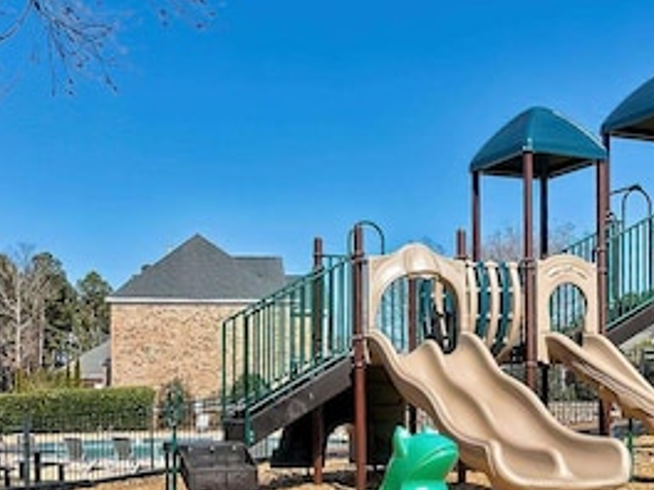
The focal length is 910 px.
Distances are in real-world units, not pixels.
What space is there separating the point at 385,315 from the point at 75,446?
20.5 feet

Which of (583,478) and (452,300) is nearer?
(583,478)

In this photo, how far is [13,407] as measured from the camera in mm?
31162

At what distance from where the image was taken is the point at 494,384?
9.36 metres

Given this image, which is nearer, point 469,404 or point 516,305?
point 469,404

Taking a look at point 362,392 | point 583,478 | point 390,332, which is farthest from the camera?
point 390,332

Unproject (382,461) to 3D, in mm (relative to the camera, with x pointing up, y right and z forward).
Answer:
(-2792, 724, 11505)

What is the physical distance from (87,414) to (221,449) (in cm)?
2315

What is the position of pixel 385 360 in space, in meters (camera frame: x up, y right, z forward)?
(-1.26, 0.64, 9.80)

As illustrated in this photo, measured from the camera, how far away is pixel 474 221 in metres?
12.9

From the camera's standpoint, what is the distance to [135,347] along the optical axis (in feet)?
123

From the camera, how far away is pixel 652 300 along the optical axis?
1207 centimetres

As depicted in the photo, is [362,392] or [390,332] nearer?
[362,392]

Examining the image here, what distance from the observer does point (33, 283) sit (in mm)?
54162

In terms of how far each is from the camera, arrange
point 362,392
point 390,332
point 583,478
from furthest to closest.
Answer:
point 390,332, point 362,392, point 583,478

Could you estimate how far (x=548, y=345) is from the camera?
35.6ft

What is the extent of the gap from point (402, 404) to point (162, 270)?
29.1 m

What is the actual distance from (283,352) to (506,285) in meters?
2.78

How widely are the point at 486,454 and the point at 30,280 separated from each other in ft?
164

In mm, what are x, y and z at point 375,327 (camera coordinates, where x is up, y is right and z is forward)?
(-952, 558, 10264)

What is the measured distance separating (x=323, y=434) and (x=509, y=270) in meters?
2.99

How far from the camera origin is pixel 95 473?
15.3 metres

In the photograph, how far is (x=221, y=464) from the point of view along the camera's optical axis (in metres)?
9.54
